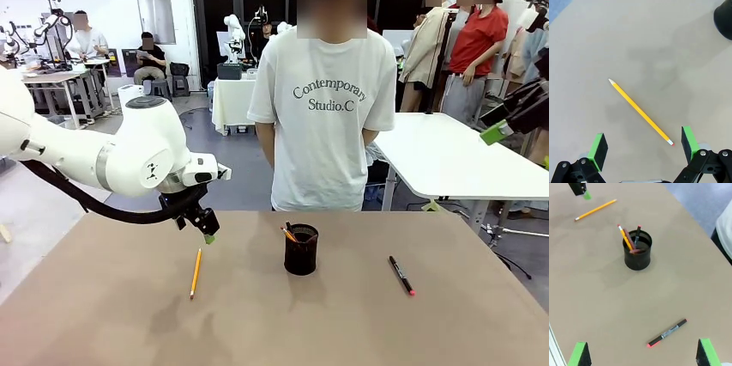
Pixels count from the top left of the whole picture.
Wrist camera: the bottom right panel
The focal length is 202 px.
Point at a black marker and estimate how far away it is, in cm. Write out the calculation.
Position in the image: (667, 333)
Edge pixels: (648, 346), (686, 319)
Apparent span = sqrt((686 - 648)**2 + (346 - 319)**2) = 47 px
True span ~ 13.0 cm
Depth = focal length * true span / apparent span = 202 * 13.0 / 47 = 55.9 cm
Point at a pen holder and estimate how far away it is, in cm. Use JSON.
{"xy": [637, 255], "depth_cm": 54.4}
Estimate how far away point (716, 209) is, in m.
1.958
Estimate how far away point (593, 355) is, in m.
0.531
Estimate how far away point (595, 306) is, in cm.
58.2
